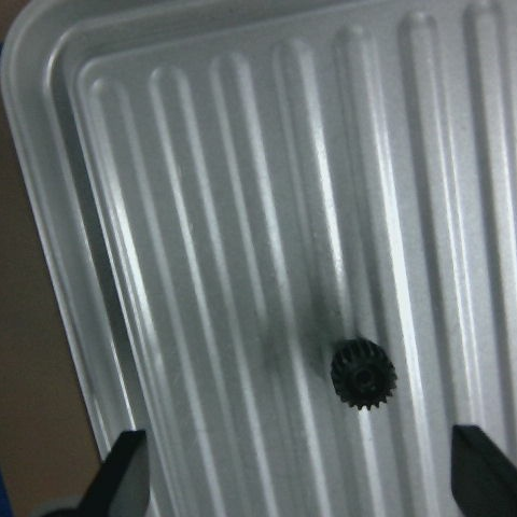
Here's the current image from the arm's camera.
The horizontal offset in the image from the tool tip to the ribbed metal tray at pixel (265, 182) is 1 centimetre to the left.
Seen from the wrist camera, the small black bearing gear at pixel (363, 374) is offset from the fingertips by 2 centimetres to the right.
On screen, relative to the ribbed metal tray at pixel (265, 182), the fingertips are lower.
